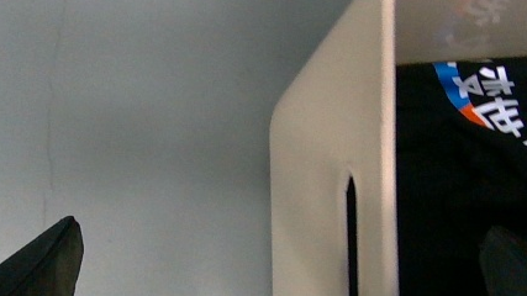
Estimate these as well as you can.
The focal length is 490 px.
Q1. How far do the arm's fingertips sit from the garment seen at (456,189) in cm?
A1. Approximately 23.7 cm.

